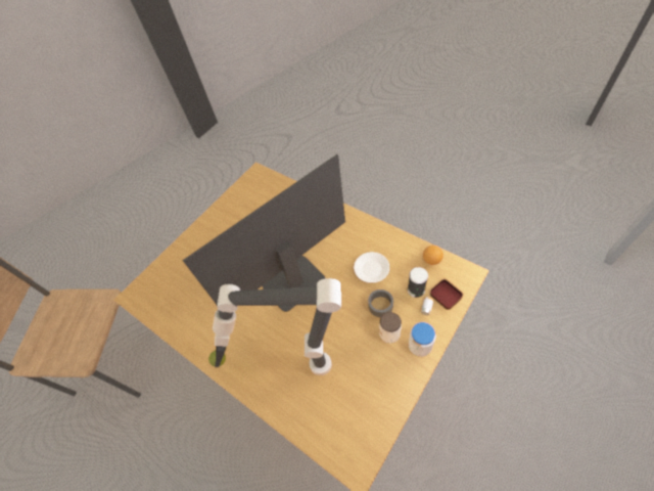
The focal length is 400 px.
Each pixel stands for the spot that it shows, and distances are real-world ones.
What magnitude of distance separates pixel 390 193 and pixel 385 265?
128.0cm

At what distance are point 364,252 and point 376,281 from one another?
0.160 m

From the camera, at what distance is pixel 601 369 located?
198.7 cm

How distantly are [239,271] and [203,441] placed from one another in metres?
1.178

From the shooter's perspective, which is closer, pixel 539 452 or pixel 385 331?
pixel 385 331

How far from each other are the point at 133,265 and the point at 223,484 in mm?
1497

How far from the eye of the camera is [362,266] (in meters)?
1.606

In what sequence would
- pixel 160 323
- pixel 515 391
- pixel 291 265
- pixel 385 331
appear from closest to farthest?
pixel 385 331, pixel 291 265, pixel 160 323, pixel 515 391

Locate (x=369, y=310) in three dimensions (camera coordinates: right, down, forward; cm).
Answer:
(16.0, 24.5, 149.9)

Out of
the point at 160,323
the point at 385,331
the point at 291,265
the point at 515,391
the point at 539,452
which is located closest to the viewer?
the point at 385,331

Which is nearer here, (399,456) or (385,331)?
(385,331)

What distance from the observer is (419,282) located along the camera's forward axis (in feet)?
4.630

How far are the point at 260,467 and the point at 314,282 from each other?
100.6 centimetres

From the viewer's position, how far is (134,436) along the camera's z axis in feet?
6.702

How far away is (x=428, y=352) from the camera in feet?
4.463

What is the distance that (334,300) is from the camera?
927 millimetres

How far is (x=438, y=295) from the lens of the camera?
150.3cm

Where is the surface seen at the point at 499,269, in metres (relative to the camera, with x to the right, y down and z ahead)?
(1.021, 0.142, 2.356)

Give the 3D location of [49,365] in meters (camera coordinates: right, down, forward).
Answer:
(-1.266, 0.548, 1.812)

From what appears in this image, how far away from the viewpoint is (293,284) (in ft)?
5.065

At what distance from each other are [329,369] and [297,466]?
32.06 inches

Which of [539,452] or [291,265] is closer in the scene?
[291,265]

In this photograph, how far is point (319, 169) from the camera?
4.125 ft
